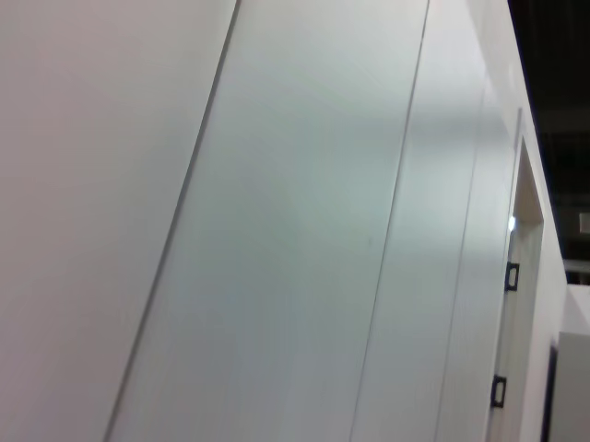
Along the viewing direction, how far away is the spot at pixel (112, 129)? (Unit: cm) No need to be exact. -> 23 centimetres.
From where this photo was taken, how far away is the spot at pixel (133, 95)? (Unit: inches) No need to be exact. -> 9 inches.
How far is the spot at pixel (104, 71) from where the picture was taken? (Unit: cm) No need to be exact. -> 22 centimetres.
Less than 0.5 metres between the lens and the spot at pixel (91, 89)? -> Yes.
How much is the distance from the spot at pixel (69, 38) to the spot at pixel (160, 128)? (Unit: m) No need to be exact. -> 0.05 metres.
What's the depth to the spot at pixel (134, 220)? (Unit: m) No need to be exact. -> 0.24 metres.
